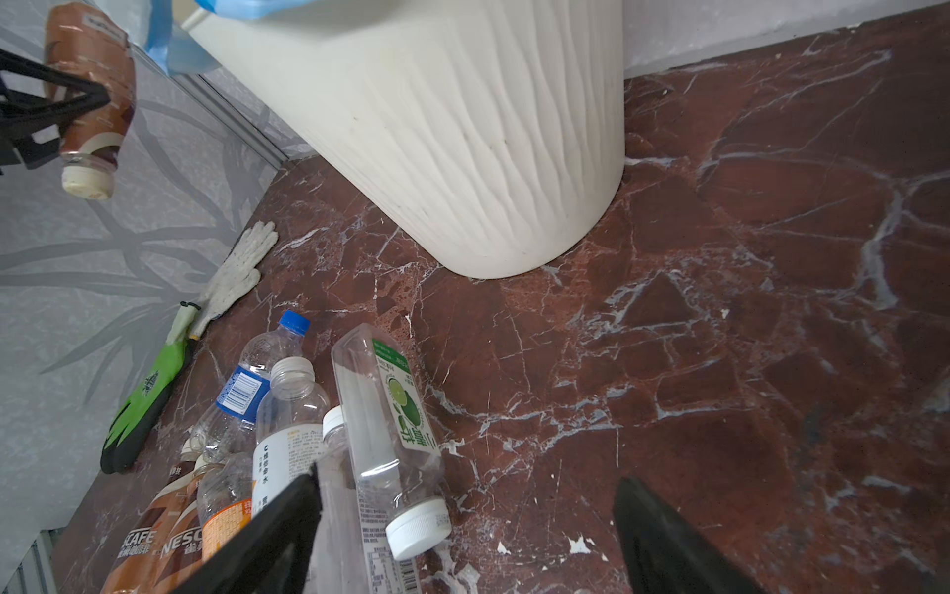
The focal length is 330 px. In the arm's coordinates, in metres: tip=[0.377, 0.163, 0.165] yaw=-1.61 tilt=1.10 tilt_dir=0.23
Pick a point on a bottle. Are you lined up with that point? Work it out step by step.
Bottle: pixel (394, 446)
Where the gripper would land if lowered vertically: (574, 508)
Gap right in the image ≈ -0.099 m
Gap up in the image ≈ 0.035 m
Image right, in the arm's axes = (cos(yaw), sin(yaw)) = (cos(-1.61), sin(-1.61)) = (-0.039, -0.999)
Image up, in the arm's axes = (-sin(yaw), cos(yaw)) = (0.999, -0.039)
Move = gap right × image right + gap up × image up = -0.099 × (-0.039, -0.999) + 0.035 × (0.999, -0.039) = (0.039, 0.098) m
Goal = tip + move = (0.377, 0.163) + (0.039, 0.098) = (0.416, 0.261) m
Distance to move = √(0.039² + 0.098²) = 0.105 m
Lined up (within 0.02 m)? 0.105 ≥ 0.02, so no
